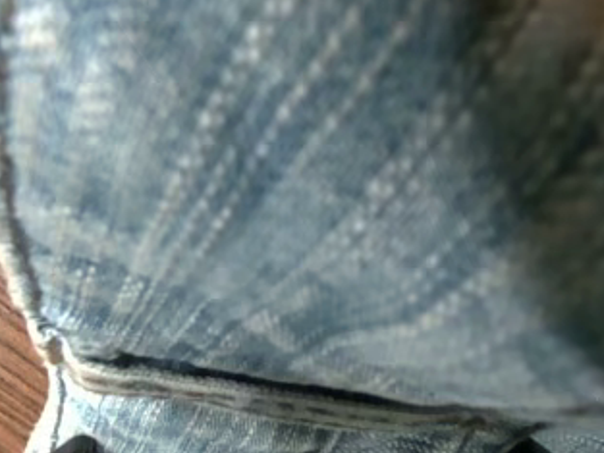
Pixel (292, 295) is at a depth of 3.0 in.
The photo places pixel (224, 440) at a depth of 3.4 in.
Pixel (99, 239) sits 3.0 in from the camera.
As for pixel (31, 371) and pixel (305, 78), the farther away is pixel (31, 371).
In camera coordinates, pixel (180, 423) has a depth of 3.5 in.
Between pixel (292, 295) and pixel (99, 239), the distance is 1.0 in.
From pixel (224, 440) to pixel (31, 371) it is 1.4 in.
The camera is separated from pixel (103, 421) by 3.5 in.
